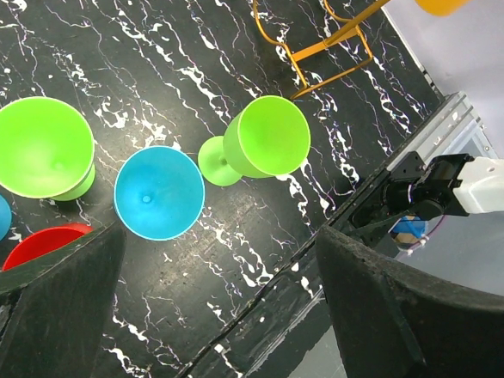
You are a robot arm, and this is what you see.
<question>If the green cup at (38, 145) were moved to the opposite side of the gripper, would it then be to the left of the gripper from the camera's view?
Options: no | yes</question>
<answer>no</answer>
<question>On which side should I place a label so it sits over the red cup at (42, 242), left or right?
Options: right | left</question>
<answer>left</answer>
<question>If you push the green cup at (38, 145) sideways from its left side, as seen from the camera, does it move away from the gripper or toward the gripper?
Options: toward the gripper | away from the gripper</question>
<answer>toward the gripper</answer>
<question>Scanning the photo from top to bottom, do you reach the green cup at (38, 145) after the red cup at (42, 242)?
Options: no | yes</question>
<answer>no</answer>
<question>In the camera's view, would moving the gripper a little to the right bring it sideways nearer to the red cup at (42, 242)?
Options: no | yes</question>
<answer>no</answer>
